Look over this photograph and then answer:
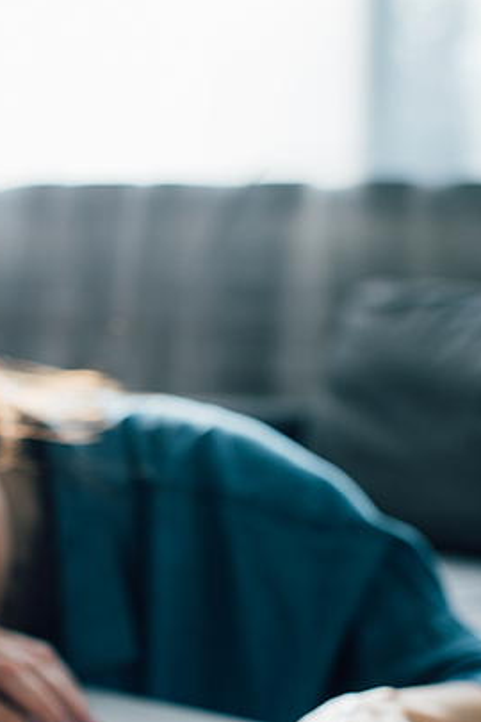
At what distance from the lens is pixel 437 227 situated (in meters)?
2.19

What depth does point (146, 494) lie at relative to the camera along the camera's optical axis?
103 cm

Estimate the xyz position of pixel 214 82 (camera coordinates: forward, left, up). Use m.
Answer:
(2.33, 0.05, 0.56)

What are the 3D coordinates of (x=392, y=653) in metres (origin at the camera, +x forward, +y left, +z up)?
(0.87, -0.12, -0.23)

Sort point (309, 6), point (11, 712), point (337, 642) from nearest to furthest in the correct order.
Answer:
point (11, 712), point (337, 642), point (309, 6)

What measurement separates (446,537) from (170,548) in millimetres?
842

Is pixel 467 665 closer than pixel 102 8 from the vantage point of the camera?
Yes

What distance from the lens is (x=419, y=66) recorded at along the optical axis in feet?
7.05

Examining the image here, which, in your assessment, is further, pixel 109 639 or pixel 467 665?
pixel 109 639

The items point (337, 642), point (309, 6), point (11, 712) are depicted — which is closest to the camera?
point (11, 712)

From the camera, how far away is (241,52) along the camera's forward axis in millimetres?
2302

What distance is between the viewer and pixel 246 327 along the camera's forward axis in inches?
92.9

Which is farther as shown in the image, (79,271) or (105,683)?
(79,271)

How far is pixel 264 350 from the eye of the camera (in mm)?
2355

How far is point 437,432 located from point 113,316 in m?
0.96

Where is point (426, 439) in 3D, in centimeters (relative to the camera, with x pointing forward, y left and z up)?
(178, -29, -12)

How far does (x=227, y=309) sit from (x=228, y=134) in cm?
35

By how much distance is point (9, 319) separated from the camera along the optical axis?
2639 mm

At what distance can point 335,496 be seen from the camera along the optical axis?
929mm

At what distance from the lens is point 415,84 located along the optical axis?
215cm

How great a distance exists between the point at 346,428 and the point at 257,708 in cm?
94

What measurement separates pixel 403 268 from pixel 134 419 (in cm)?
125

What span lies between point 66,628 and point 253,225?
4.83ft
